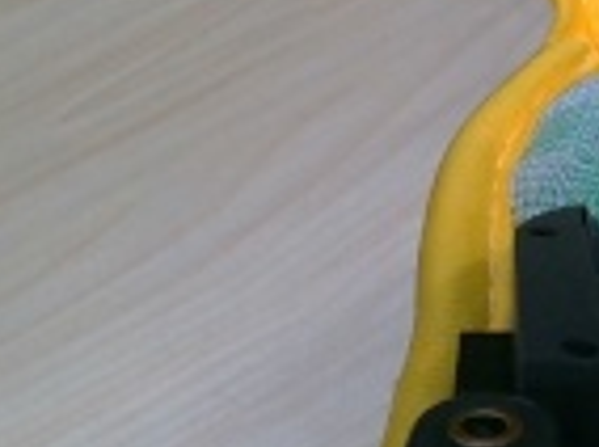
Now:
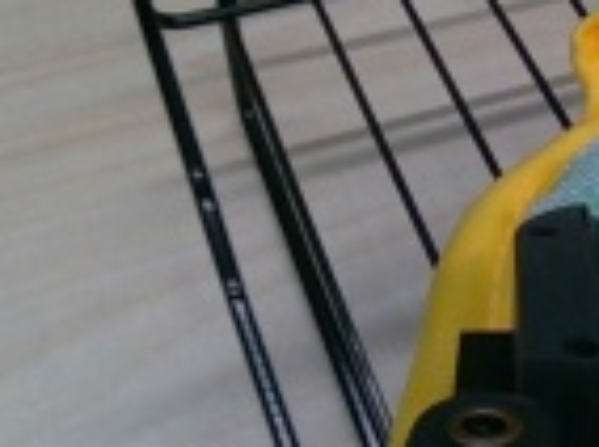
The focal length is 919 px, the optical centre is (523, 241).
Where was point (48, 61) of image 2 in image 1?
out of view
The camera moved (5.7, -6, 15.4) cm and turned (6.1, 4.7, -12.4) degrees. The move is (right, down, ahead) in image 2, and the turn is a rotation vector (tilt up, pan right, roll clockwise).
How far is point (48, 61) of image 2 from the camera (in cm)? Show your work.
In image 1: out of view, so can't triangulate
Depth by eye ~ 21.5 cm
